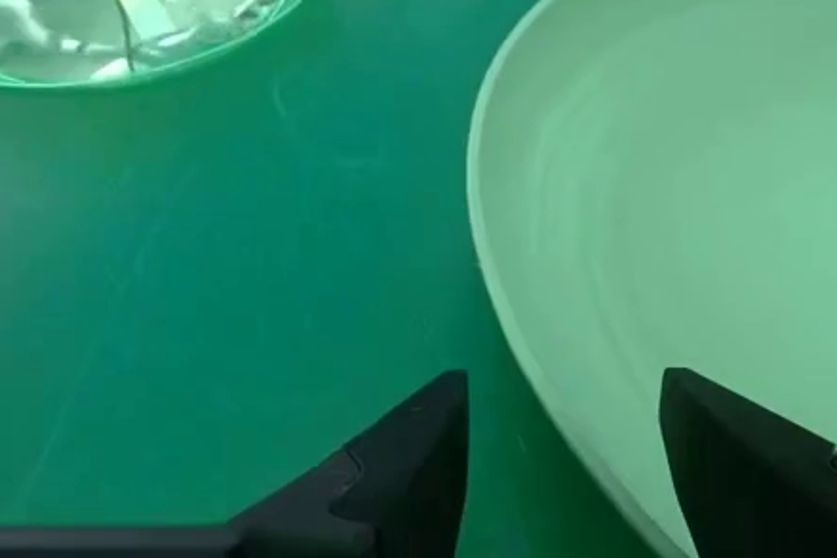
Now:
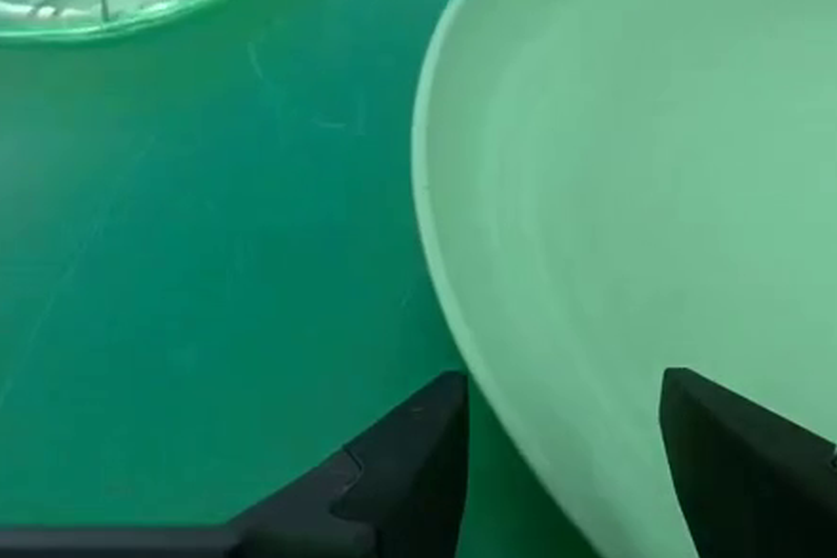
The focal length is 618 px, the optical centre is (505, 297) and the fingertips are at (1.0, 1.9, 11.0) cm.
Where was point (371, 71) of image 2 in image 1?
[390, 112]
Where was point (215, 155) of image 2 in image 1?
[242, 196]
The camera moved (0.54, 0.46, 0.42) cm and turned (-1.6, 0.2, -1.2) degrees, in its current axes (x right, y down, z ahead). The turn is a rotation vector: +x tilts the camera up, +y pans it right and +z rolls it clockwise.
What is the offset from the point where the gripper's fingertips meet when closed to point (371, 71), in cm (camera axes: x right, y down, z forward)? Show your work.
Match in image 1: (390, 112)
Lens distortion: small
Corrected for the turn = (390, 112) rotated by (1.6, -0.2, 1.2) degrees = (391, 90)
Disparity in x = 391 - 371 = 20 px
Pixels from centre = 391 - 505 = -114 px
Depth = (focal length * move right - pixels from centre * move ahead) / disparity = (618 * 0.54 - (-114) * 0.42) / 20 = (333.72 - (-47.88)) / 20 = 381.6 / 20 = 19.1 cm
Right of the camera = (x - centre x) * depth / focal length = (371 - 505) * 19.1 / 618 = -4.1 cm
Down from the camera = (y - centre y) * depth / focal length = (71 - 297) * 19.1 / 618 = -7.0 cm
Offset = (right, down, depth) - fingertips = (-4.1, -7.0, 19.1) - (1.0, 1.9, 11.0) = (-5.1, -8.9, 8.1) cm
Would closing now pinch that exact spot? no
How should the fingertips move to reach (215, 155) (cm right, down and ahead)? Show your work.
Match in image 1: (242, 196)
Lens distortion: small
Corrected for the turn = (242, 196) rotated by (1.6, -0.2, 1.2) degrees = (240, 172)
Disparity in x = 240 - 215 = 25 px
Pixels from centre = 240 - 505 = -265 px
Depth = (focal length * move right - pixels from centre * move ahead) / disparity = (618 * 0.54 - (-265) * 0.42) / 25 = (333.72 - (-111.3)) / 25 = 445.02 / 25 = 17.8 cm
Right of the camera = (x - centre x) * depth / focal length = (215 - 505) * 17.8 / 618 = -8.4 cm
Down from the camera = (y - centre y) * depth / focal length = (155 - 297) * 17.8 / 618 = -4.1 cm
Offset = (right, down, depth) - fingertips = (-8.4, -4.1, 17.8) - (1.0, 1.9, 11.0) = (-9.4, -6.0, 6.8) cm
Would closing now pinch that exact spot? no
